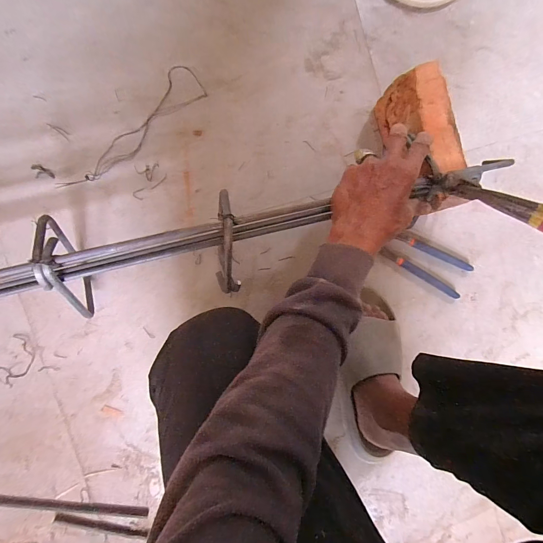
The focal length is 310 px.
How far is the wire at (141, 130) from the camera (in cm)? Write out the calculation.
Endpoints: (58, 187), (196, 72)
Physical size ≈ 25.3 cm
Size in pixels = √((196 - 58)² + (187 - 72)²) = 180 px
Depth = focal length × physical size / size in pixels = 310 × 25.3 / 180 = 43.6 cm
